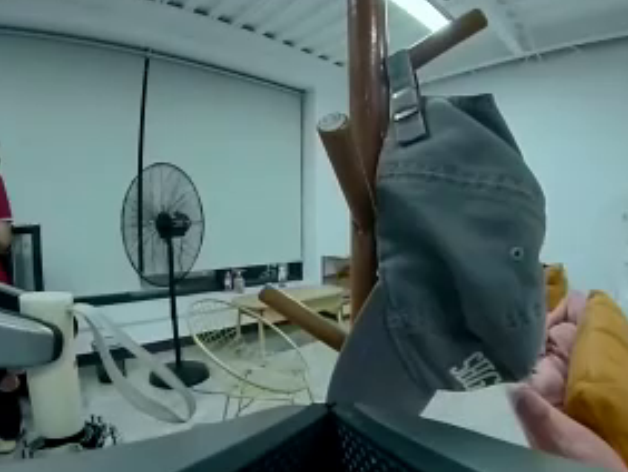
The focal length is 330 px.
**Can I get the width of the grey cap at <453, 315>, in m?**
0.095m

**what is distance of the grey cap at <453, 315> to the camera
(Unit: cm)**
18.6cm

